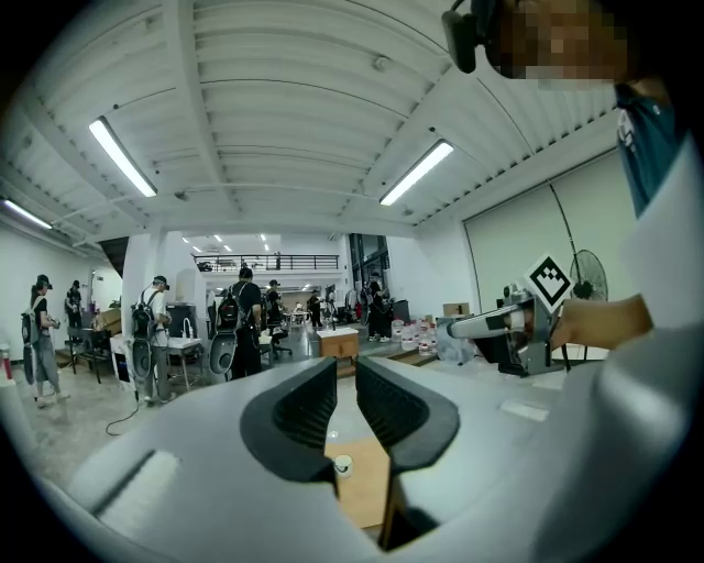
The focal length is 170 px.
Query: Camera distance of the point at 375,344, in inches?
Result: Roughly 135.2in from the viewpoint.
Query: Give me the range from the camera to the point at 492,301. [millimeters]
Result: The camera is 2538mm from the point at 492,301.
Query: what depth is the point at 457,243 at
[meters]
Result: The depth is 2.980m.
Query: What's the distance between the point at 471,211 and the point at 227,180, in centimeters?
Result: Around 407.5cm, point to point.
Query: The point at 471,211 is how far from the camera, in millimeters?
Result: Maybe 2636mm.
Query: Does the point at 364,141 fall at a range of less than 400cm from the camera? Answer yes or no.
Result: yes
